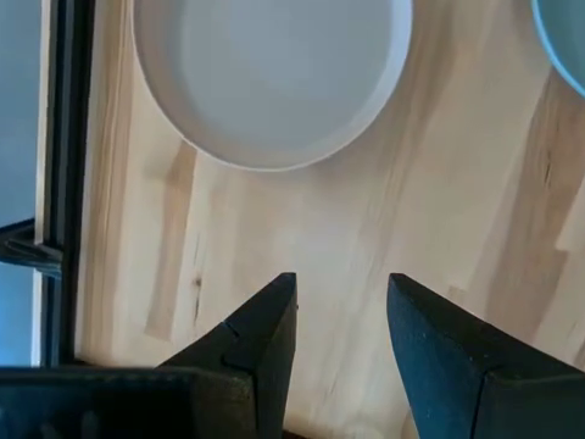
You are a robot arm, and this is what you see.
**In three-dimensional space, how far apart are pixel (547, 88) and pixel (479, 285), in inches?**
About 5.5 in, straight-line.

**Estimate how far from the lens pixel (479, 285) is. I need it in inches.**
Roughly 11.0 in.

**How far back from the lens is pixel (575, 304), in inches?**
Roughly 10.5 in from the viewpoint.

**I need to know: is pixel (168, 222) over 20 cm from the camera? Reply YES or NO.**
YES

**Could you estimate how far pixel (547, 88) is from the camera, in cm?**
It's roughly 24.2 cm from the lens.

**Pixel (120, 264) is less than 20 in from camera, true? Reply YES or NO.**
YES

